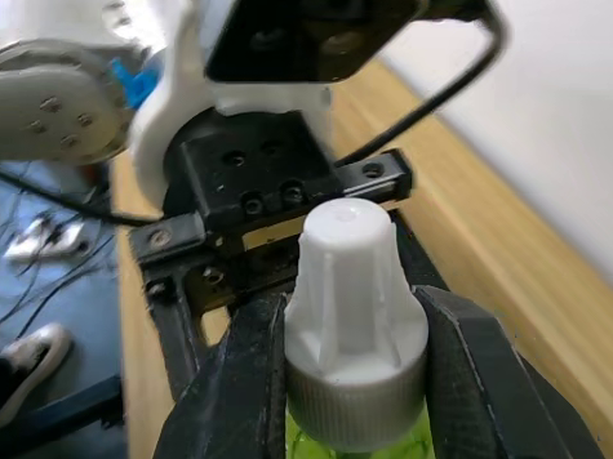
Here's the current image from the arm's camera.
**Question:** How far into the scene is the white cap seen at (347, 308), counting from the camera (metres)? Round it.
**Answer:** 0.08 m.

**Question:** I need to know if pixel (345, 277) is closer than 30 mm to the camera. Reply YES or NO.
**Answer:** NO.

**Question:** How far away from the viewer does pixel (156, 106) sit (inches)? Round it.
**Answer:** 6 in.

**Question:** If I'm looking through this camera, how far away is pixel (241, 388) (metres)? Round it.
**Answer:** 0.07 m.

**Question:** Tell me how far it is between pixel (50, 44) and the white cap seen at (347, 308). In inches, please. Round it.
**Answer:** 6 in.

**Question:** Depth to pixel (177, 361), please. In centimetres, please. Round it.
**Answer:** 13 cm.

